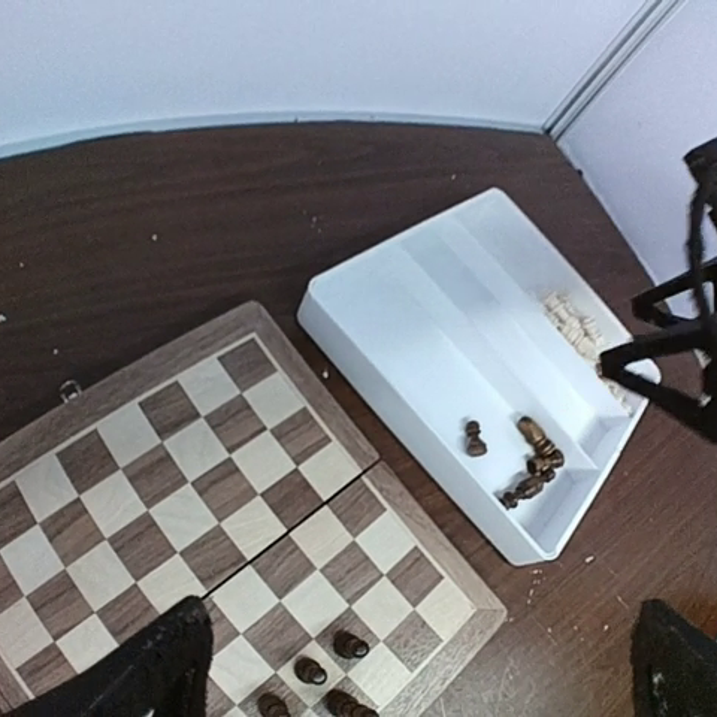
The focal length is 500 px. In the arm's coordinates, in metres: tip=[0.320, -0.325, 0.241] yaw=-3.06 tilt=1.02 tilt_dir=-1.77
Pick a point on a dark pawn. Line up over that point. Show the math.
Dark pawn: pixel (353, 649)
Going straight down, the gripper lands at: (270, 631)
Offset right in the picture ≈ 0.045 m
Offset up in the picture ≈ -0.006 m
Picture right, in the arm's axes = (cos(yaw), sin(yaw)) = (cos(-3.06), sin(-3.06)) = (-0.997, -0.082)
Picture up, in the arm's axes = (-sin(yaw), cos(yaw)) = (0.082, -0.997)
Move = offset right × picture right + offset up × picture up = 0.045 × (-0.997, -0.082) + (-0.006) × (0.082, -0.997) = (-0.045, 0.002) m
New position = tip + move = (0.320, -0.325) + (-0.045, 0.002) = (0.275, -0.323) m
Distance to move = √((-0.045)² + 0.002²) = 0.045 m
Lined up to begin with (within 0.02 m)? 0.045 ≥ 0.02, so no
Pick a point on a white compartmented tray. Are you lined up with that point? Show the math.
White compartmented tray: pixel (429, 320)
Going straight down, the gripper lands at: (270, 631)
Offset right in the picture ≈ 0.107 m
Offset up in the picture ≈ 0.261 m
Picture right, in the arm's axes = (cos(yaw), sin(yaw)) = (cos(-3.06), sin(-3.06)) = (-0.997, -0.082)
Picture up, in the arm's axes = (-sin(yaw), cos(yaw)) = (0.082, -0.997)
Move = offset right × picture right + offset up × picture up = 0.107 × (-0.997, -0.082) + 0.261 × (0.082, -0.997) = (-0.085, -0.269) m
New position = tip + move = (0.320, -0.325) + (-0.085, -0.269) = (0.235, -0.594) m
Distance to move = √((-0.085)² + (-0.269)²) = 0.282 m
Lined up (within 0.02 m)? 0.282 ≥ 0.02, so no
